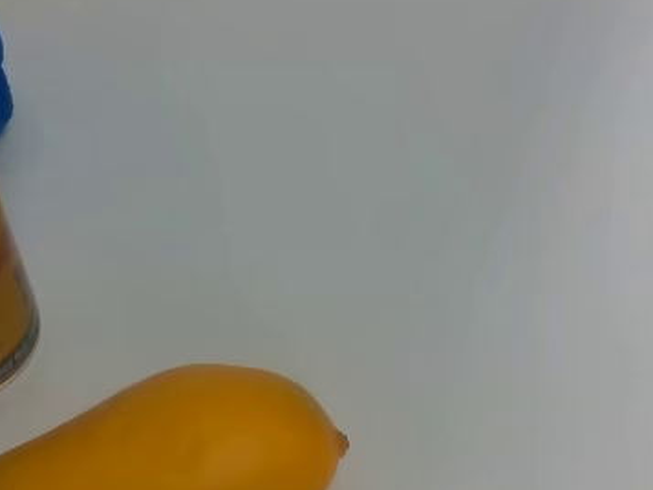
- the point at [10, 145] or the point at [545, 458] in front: the point at [545, 458]
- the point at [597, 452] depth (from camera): 41 centimetres
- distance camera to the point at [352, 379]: 43 centimetres
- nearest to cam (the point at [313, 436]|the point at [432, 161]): the point at [313, 436]
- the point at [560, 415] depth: 42 centimetres
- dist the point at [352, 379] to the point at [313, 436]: 6 centimetres
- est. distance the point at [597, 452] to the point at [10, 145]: 28 centimetres
